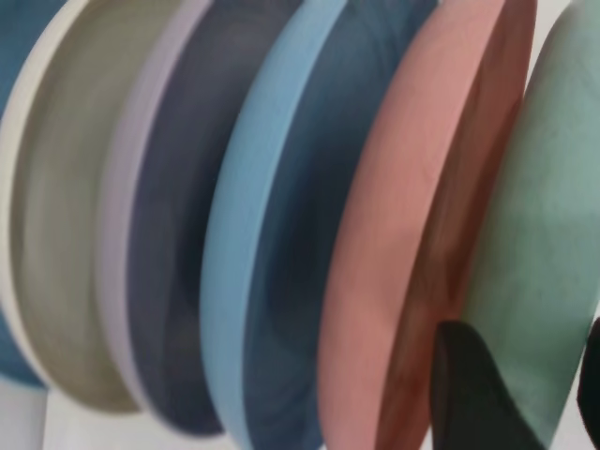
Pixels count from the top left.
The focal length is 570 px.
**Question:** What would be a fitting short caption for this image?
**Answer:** A row of colorful dishes standing on edge

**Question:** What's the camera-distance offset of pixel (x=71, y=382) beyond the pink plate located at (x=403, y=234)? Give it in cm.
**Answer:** around 8.5 cm

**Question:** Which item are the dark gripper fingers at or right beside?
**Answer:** The green dish

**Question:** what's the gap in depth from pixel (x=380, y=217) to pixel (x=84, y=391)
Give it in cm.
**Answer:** around 8.6 cm

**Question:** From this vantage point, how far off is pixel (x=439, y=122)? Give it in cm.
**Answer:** around 12.2 cm

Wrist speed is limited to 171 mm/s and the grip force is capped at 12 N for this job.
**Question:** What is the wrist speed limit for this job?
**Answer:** 171 mm/s

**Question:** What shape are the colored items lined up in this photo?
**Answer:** They are round and shallow with curved rims, like plates or bowls.

